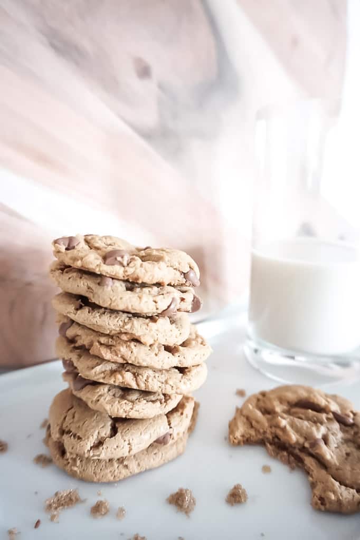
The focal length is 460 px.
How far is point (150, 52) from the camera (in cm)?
33.1
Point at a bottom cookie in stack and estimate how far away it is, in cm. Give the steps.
Position in the image: (114, 439)
Opposite edges: (47, 440), (186, 437)
Apparent span = sqrt((186 - 47)^2 + (440 - 437)^2) = 139 px
Physical span ≈ 7.3 cm
Distance from the camera = focal length * physical span / apparent span = 460 * 7.3 / 139 = 24.2 cm
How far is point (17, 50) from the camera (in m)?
0.276
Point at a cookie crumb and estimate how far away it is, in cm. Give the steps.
Position in the image: (62, 500)
Opposite edges: (45, 508), (78, 494)
Apparent span = sqrt((78 - 45)^2 + (508 - 494)^2) = 36 px
Physical span ≈ 1.7 cm
Distance from the camera = focal length * physical span / apparent span = 460 * 1.7 / 36 = 21.7 cm
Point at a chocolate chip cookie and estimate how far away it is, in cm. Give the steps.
Position in the image: (136, 348)
Opposite edges: (64, 334), (207, 357)
Apparent span = sqrt((207 - 64)^2 + (357 - 334)^2) = 145 px
Physical span ≈ 7.4 cm
Distance from the camera = focal length * physical span / apparent span = 460 * 7.4 / 145 = 23.5 cm
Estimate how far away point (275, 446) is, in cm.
26.0
